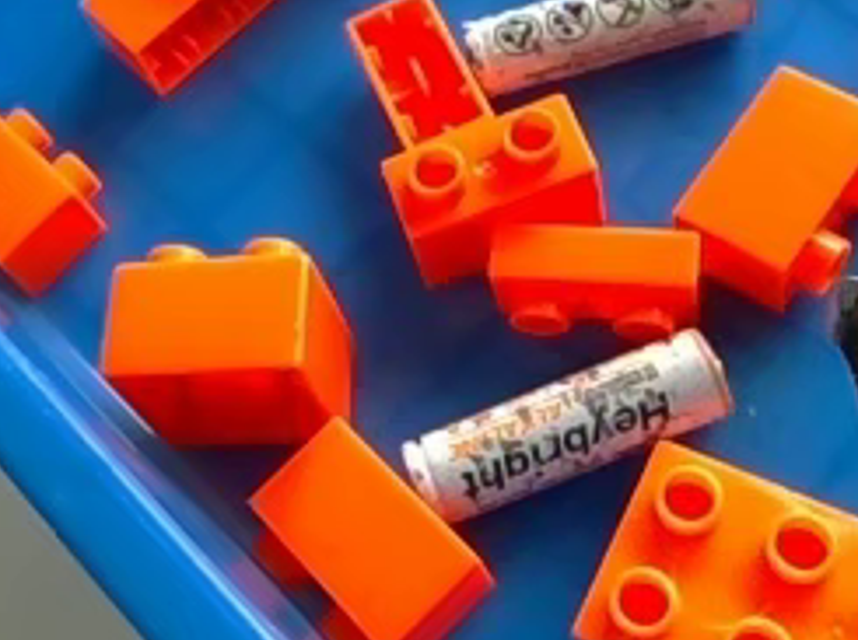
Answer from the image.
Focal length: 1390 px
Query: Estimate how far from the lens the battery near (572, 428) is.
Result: 18.8 centimeters.
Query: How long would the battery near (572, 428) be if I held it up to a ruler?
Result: 4.4 centimeters.
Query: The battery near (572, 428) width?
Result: 1.3 centimeters.
